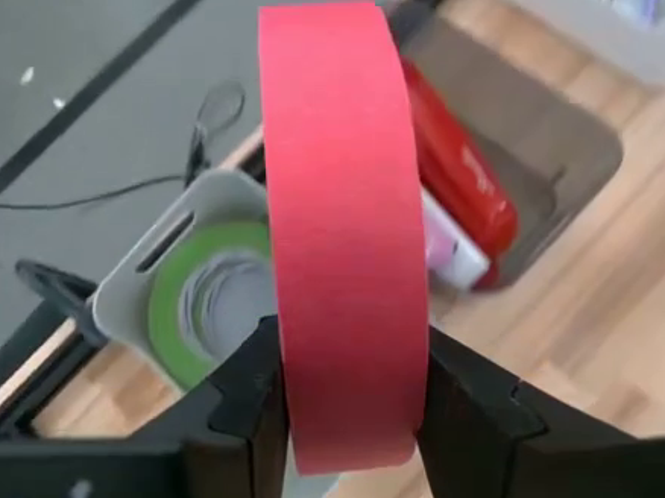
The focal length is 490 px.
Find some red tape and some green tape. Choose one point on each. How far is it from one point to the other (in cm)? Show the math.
Red tape: pixel (339, 210), depth ≈ 7.9 cm
Green tape: pixel (202, 292), depth ≈ 35.7 cm
Gap across the image ≈ 8.6 cm
Depth gap = 35.7 − 7.9 = 27.8 cm
Straight-line distance = √(gap across the image² + depth gap²) = √(8.6² + 27.8²) = 29.1 cm
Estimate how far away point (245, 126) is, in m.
1.397
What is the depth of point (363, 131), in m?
0.081
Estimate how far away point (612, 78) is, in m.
0.393
